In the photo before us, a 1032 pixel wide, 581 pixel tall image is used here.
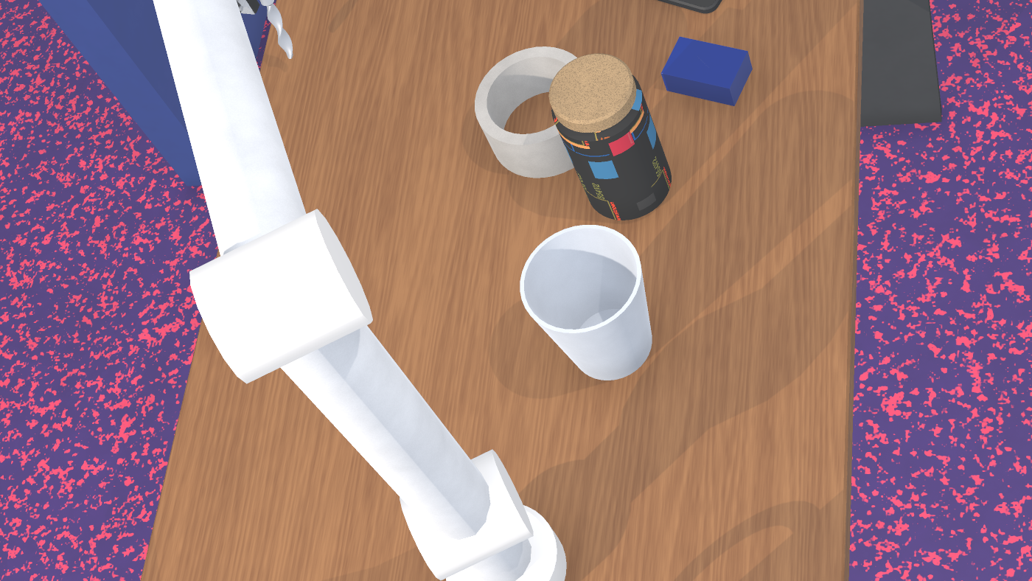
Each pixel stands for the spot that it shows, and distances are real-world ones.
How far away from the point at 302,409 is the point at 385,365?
0.438 metres

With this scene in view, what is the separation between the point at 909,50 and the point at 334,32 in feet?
3.204

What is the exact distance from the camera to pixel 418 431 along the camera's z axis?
3.162ft

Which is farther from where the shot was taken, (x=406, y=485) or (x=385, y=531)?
(x=385, y=531)

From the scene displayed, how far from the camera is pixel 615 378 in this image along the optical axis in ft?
4.155

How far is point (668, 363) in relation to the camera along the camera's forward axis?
1.263 metres

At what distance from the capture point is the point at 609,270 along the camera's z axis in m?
1.256

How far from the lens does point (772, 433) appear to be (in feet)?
3.976

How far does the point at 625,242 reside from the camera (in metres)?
1.206

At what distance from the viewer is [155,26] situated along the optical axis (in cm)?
244.9

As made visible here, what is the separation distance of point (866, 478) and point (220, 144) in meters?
1.403

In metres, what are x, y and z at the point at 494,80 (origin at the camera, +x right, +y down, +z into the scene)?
(-0.018, -0.171, 1.381)

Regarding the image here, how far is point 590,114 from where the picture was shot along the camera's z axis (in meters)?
1.226

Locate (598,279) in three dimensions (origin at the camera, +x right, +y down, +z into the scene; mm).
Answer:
(62, -9, 1267)

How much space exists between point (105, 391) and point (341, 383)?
1722mm

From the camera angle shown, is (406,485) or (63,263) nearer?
(406,485)

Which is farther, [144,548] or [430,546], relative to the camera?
[144,548]

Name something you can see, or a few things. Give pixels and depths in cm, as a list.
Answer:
- jar (609, 136): 123.6 cm
